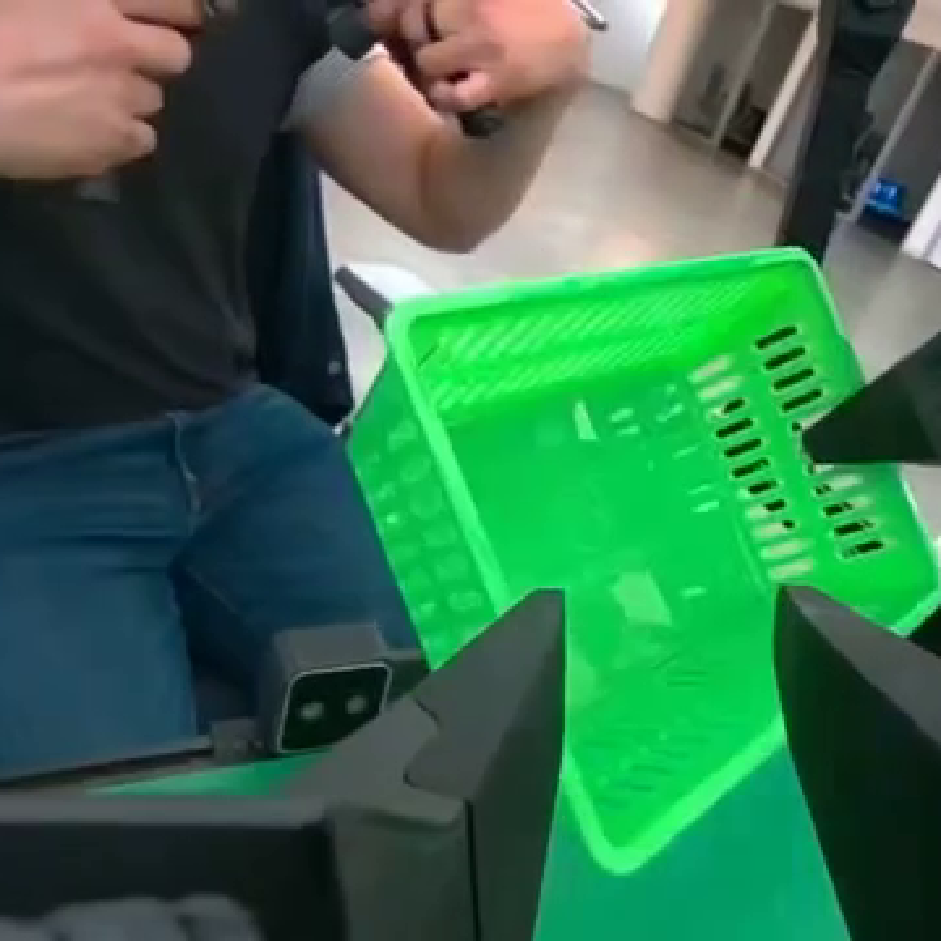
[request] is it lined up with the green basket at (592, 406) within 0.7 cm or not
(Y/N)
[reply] N.
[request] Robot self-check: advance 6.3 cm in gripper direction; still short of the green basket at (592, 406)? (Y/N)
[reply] Y.
